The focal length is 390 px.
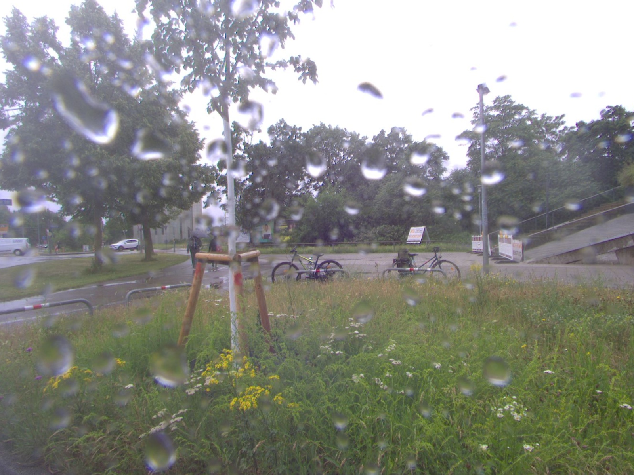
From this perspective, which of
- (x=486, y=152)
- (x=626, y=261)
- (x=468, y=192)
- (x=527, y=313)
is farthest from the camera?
(x=468, y=192)

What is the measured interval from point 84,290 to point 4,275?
7.80 m

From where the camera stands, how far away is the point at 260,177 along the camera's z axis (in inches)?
2055

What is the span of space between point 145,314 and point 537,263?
1387 cm

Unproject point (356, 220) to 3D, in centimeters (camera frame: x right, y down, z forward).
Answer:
(452, -186, 4375)

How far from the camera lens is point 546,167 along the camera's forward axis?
122ft

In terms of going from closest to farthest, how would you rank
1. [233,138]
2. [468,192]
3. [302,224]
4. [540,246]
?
[233,138], [540,246], [468,192], [302,224]

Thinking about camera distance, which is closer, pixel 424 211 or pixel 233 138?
pixel 233 138

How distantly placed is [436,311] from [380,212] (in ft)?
123

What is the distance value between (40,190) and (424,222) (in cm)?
3322

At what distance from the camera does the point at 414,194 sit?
41022 mm

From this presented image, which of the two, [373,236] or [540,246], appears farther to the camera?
[373,236]

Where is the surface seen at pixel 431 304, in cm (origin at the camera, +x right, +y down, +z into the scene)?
(179, 101, 598)

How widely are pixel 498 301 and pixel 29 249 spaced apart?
55064 millimetres

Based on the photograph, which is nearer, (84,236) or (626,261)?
(626,261)

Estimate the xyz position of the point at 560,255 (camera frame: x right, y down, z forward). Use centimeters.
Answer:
(906, 64, 1407)

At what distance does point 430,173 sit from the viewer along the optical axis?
45071mm

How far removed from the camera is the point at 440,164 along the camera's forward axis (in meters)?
43.7

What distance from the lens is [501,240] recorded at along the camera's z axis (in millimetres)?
18365

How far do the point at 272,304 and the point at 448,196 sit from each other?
123 feet

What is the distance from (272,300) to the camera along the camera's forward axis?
687 cm

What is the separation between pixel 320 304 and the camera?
21.8 ft

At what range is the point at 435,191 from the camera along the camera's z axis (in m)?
43.4
